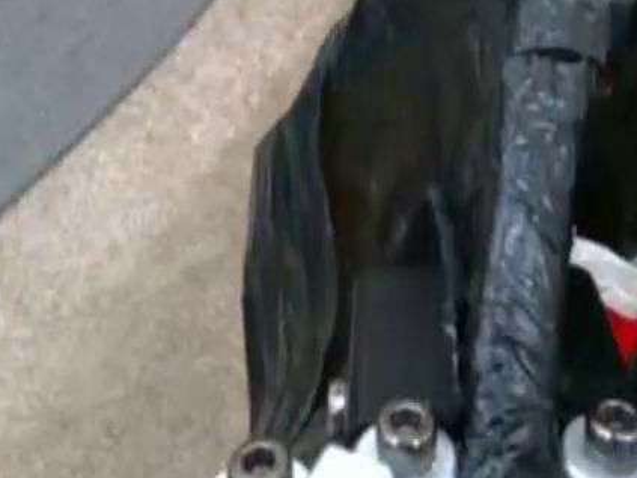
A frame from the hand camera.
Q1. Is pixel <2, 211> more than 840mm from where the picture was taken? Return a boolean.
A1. false

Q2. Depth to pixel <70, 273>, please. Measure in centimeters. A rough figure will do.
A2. 50cm

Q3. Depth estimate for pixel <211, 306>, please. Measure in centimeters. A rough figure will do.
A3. 49cm

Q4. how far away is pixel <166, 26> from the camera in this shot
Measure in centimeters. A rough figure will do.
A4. 57cm

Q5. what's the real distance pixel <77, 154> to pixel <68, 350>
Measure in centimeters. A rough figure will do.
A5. 12cm

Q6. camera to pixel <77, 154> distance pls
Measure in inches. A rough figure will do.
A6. 21in

